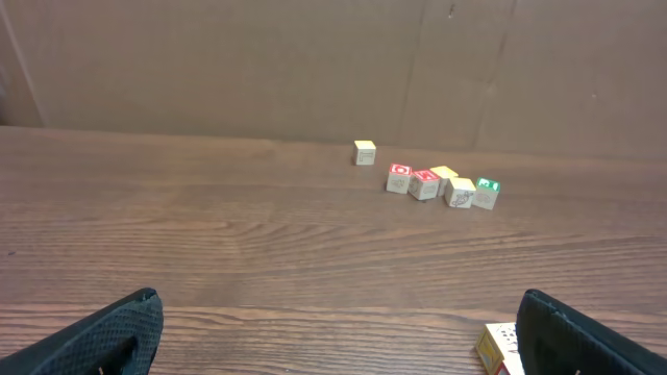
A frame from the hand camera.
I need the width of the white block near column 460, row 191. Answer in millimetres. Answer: ~37 millimetres.
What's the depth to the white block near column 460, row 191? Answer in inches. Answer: ~17.5 inches.
